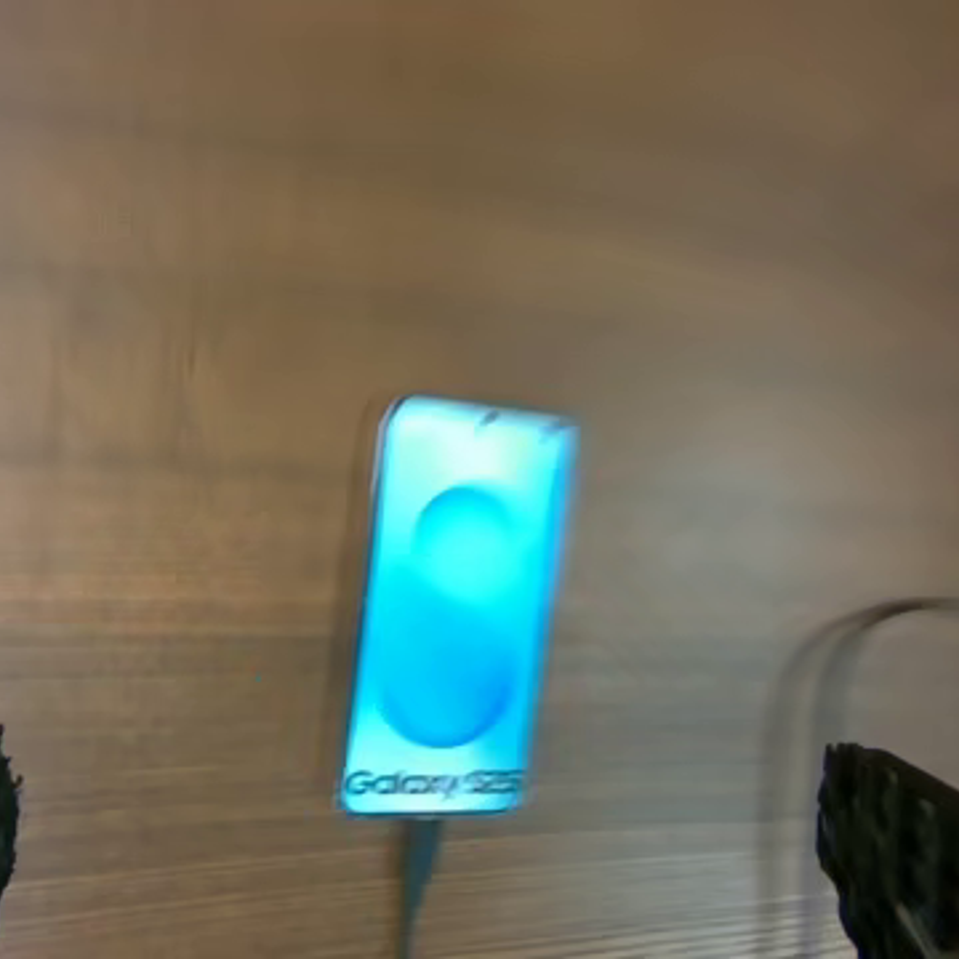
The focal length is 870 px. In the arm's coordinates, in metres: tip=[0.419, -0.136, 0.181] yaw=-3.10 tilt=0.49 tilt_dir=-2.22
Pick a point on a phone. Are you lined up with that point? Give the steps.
Phone: at (475, 462)
Spot straight below the gripper: (234, 533)
Error right in the image ~ 0.082 m
Error up in the image ~ 0.023 m
Image right, in the arm's axes = (cos(yaw), sin(yaw)) = (cos(-3.10), sin(-3.10)) = (-0.999, -0.042)
Image up, in the arm's axes = (-sin(yaw), cos(yaw)) = (0.042, -0.999)
Move = error right * image right + error up * image up = 0.082 * (-0.999, -0.042) + 0.023 * (0.042, -0.999) = (-0.081, -0.026) m
Target = tip + move = (0.419, -0.136) + (-0.081, -0.026) = (0.338, -0.162) m
Distance to move = sqrt((-0.081)**2 + (-0.026)**2) = 0.085 m
Lined up (within 0.02 m)? 0.085 >= 0.02, so no
